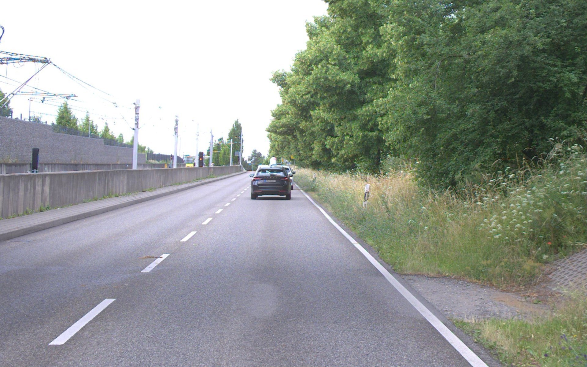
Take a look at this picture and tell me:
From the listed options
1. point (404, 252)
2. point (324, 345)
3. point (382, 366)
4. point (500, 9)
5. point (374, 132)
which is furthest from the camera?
point (374, 132)

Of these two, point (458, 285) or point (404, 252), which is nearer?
point (458, 285)

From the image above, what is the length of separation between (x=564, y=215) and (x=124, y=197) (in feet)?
82.7

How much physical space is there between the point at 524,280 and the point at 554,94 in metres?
7.62

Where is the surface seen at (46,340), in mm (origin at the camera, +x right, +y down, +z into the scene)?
(-2136, 1392, 9136)

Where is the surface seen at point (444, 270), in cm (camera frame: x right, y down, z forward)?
(222, 131, 1514)

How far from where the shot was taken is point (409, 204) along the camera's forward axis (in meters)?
23.4

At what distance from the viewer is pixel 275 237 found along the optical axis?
2212 centimetres

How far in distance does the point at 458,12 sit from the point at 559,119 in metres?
3.58

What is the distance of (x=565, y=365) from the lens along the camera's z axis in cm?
798

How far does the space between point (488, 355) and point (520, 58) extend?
11715 millimetres

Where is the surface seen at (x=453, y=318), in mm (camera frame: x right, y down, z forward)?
(1676, 1424, 10818)

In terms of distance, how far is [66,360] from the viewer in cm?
814

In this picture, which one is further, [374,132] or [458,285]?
[374,132]

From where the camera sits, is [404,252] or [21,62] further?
[21,62]

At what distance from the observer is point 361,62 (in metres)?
40.0

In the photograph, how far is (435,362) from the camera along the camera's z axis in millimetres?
8236

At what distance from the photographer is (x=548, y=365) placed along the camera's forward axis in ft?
26.4

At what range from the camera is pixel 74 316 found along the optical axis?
34.4ft

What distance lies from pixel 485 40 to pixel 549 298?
717cm

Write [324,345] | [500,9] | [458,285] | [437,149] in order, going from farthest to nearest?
[437,149]
[500,9]
[458,285]
[324,345]

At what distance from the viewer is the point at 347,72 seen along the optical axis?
38956 mm

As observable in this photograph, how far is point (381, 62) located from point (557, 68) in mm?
20768
